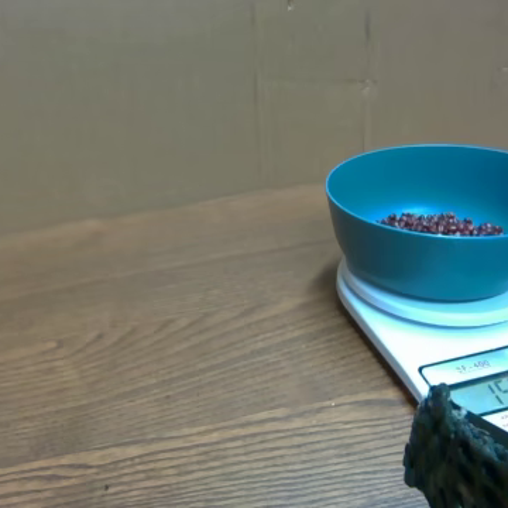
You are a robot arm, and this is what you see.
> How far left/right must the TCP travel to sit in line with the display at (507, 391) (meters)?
Right by 0.185 meters.
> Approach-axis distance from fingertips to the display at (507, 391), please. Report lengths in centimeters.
14.0 centimeters.
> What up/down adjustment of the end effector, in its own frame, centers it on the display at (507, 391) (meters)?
Down by 0.122 meters.
